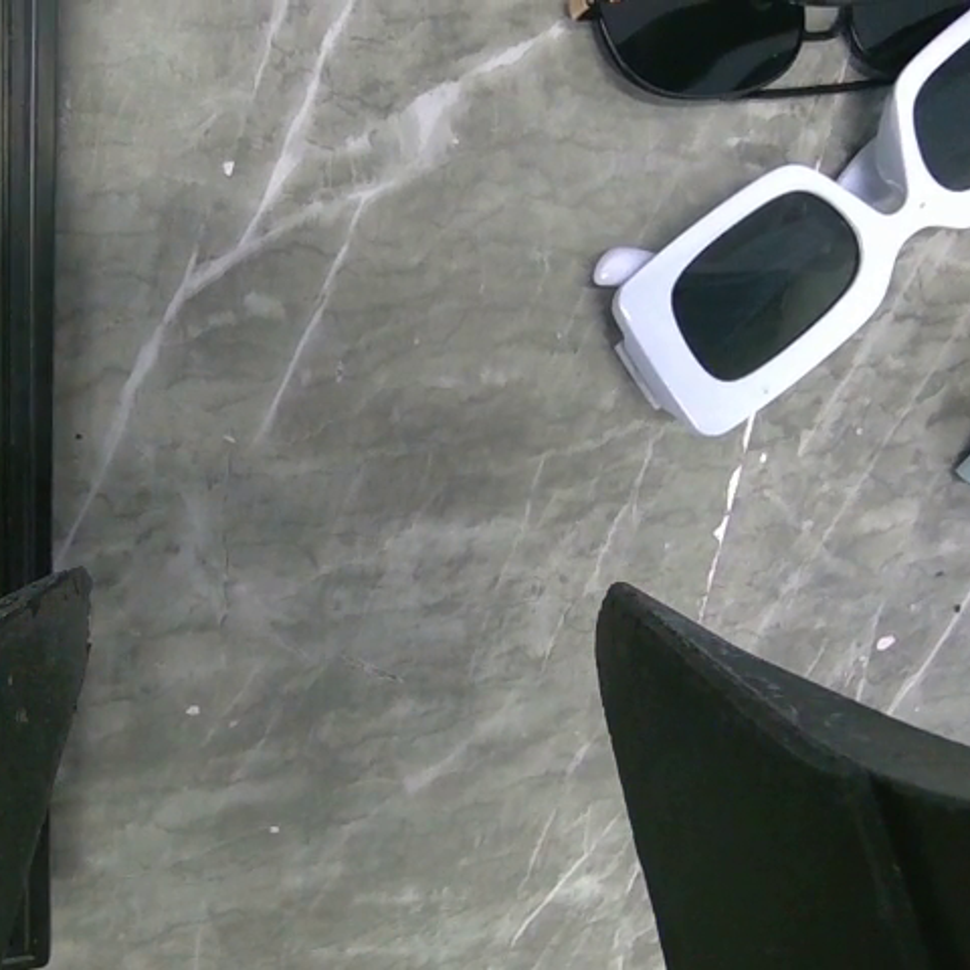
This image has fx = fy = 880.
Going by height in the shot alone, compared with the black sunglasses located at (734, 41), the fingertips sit lower.
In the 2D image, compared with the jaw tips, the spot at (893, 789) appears lower.
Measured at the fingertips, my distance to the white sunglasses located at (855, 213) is 15.9 cm.
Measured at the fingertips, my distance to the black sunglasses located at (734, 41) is 16.6 cm.
